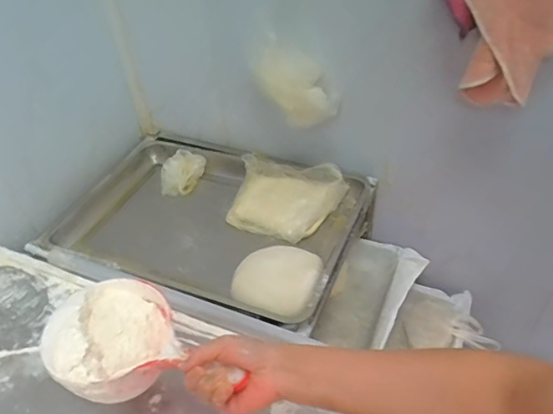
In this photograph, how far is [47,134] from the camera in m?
1.105

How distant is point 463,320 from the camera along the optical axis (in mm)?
1152

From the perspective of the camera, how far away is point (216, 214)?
1103mm

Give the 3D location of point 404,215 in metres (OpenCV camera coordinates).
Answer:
(0.319, 0.022, 1.209)

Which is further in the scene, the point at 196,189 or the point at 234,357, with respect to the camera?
the point at 196,189

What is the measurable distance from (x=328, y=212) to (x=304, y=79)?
0.288 meters

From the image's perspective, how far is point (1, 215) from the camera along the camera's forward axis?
1.008 m

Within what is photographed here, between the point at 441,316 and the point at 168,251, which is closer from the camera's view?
the point at 168,251

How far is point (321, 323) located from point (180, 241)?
1.230 ft

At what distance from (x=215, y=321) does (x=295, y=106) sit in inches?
18.95

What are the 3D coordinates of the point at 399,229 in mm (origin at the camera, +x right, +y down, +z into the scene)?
(319, 57, 1257)

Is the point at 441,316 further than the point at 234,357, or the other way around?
the point at 441,316

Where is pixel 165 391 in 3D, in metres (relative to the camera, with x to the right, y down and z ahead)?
(-0.164, 0.274, 0.719)

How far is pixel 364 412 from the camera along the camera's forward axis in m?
0.467

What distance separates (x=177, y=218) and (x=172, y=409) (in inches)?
18.95

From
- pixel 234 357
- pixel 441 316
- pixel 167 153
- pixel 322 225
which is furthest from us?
pixel 167 153

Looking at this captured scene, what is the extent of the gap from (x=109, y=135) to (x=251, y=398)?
3.024ft

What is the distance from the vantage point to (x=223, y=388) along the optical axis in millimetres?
496

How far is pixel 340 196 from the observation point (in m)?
1.090

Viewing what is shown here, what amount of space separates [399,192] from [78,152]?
0.782 metres

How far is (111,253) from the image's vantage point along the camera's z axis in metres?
1.038

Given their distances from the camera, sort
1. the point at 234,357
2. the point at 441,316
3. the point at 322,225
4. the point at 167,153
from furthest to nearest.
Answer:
the point at 167,153, the point at 441,316, the point at 322,225, the point at 234,357

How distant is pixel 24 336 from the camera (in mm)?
814
